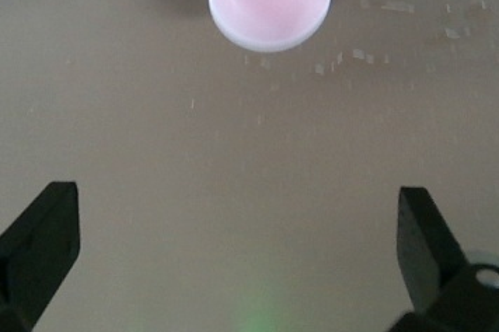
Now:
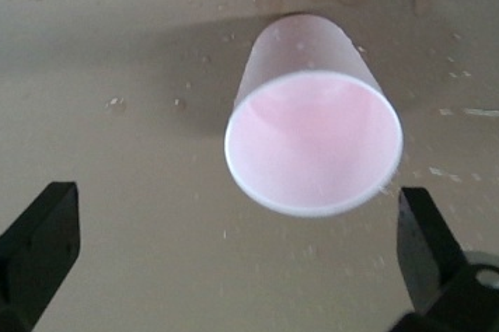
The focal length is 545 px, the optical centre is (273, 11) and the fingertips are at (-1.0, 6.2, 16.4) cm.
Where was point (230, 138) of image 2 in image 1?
out of view
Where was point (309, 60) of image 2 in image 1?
out of view
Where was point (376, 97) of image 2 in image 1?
out of view
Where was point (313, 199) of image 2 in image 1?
[268, 37]
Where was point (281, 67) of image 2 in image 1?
out of view
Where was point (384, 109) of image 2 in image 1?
out of view
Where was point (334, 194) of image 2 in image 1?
[282, 34]
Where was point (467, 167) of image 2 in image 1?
[380, 51]
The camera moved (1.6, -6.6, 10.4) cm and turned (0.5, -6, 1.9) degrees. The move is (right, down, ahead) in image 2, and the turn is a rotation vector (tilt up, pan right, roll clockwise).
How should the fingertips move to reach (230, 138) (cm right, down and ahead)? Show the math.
Match in image 1: out of view, so can't triangulate
Estimated depth ≈ 23.5 cm
Right of the camera = (x - centre x) · depth / focal length = (230 - 273) · 23.5 / 545 = -1.9 cm
Down from the camera = (y - centre y) · depth / focal length = (138 - 11) · 23.5 / 545 = 5.5 cm
Offset = (right, down, depth) - fingertips = (-1.9, 5.5, 23.5) - (-1.0, 6.2, 16.4) = (-0.9, -0.7, 7.1) cm
Between the fingers? no
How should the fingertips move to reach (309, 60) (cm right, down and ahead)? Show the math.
Match in image 1: out of view, so can't triangulate
Estimated depth ≈ 23.2 cm
Right of the camera = (x - centre x) · depth / focal length = (309 - 273) · 23.2 / 545 = 1.5 cm
Down from the camera = (y - centre y) · depth / focal length = (60 - 11) · 23.2 / 545 = 2.1 cm
Offset = (right, down, depth) - fingertips = (1.5, 2.1, 23.2) - (-1.0, 6.2, 16.4) = (2.5, -4.1, 6.8) cm
Between the fingers? no
